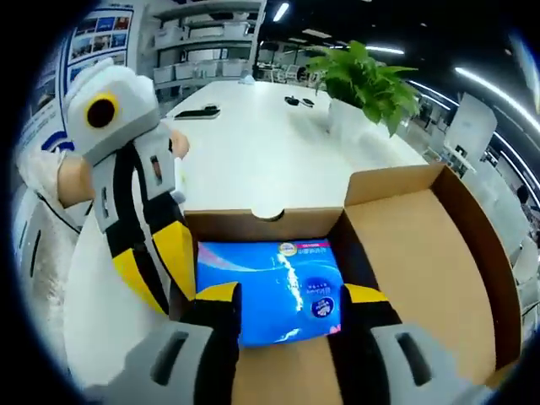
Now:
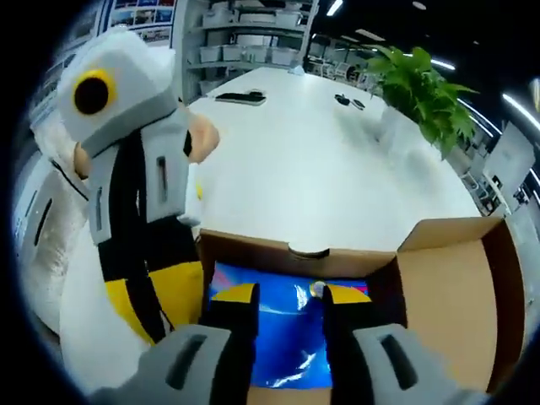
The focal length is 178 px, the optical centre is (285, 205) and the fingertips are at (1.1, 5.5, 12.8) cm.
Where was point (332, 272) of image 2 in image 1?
[294, 232]
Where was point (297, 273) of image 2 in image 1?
[266, 238]
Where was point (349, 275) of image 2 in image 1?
[312, 234]
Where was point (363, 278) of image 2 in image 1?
[325, 236]
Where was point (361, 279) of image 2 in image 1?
[324, 237]
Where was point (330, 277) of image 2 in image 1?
[295, 238]
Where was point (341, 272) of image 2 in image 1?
[302, 231]
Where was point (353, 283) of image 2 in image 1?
[317, 242]
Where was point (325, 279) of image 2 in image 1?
[292, 240]
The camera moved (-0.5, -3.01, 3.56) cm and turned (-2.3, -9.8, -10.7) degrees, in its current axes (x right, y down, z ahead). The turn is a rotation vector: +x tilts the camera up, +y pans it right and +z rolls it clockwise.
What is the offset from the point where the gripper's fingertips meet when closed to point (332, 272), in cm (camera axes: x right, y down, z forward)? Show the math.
In image 1: (294, 232)
Lens distortion: too large to triangulate
Estimated depth ≈ 13.5 cm
Right of the camera ≈ 3.9 cm
Down from the camera ≈ 5.5 cm
From the fingertips = (right, down, depth) − fingertips = (3.9, 5.5, 13.5) − (1.1, 5.5, 12.8) = (2.8, 0.0, 0.7) cm
Would the fingertips close on that exact spot? maybe
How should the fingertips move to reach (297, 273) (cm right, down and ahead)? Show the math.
In image 1: (266, 238)
Lens distortion: too large to triangulate
Estimated depth ≈ 13.4 cm
Right of the camera ≈ 1.0 cm
Down from the camera ≈ 5.4 cm
From the fingertips = (right, down, depth) − fingertips = (1.0, 5.4, 13.4) − (1.1, 5.5, 12.8) = (-0.1, -0.1, 0.6) cm
Would the fingertips close on that exact spot? maybe
